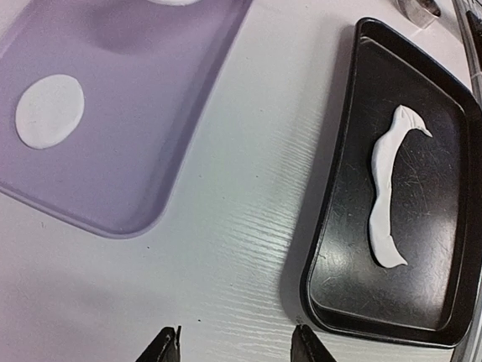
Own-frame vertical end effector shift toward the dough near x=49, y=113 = up
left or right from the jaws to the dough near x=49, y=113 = left
